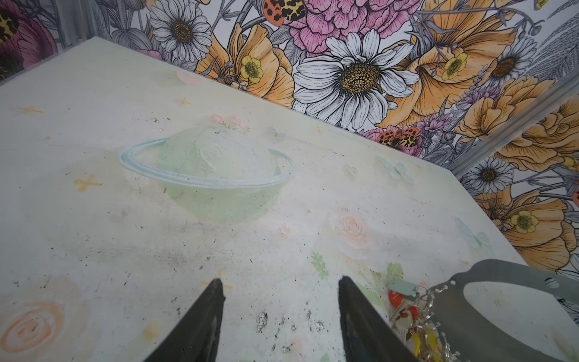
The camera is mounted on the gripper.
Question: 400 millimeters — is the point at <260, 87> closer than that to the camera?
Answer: No.

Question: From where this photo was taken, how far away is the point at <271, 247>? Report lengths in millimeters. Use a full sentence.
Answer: The depth of the point at <271, 247> is 275 millimeters.

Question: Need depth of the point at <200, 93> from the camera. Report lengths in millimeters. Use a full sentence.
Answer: The range from the camera to the point at <200, 93> is 438 millimeters.

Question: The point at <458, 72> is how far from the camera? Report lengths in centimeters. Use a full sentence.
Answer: The estimated depth of the point at <458, 72> from the camera is 55.6 centimeters.

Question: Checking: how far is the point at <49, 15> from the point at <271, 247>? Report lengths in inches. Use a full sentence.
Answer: A string stretched from the point at <49, 15> to the point at <271, 247> would measure 22.0 inches.

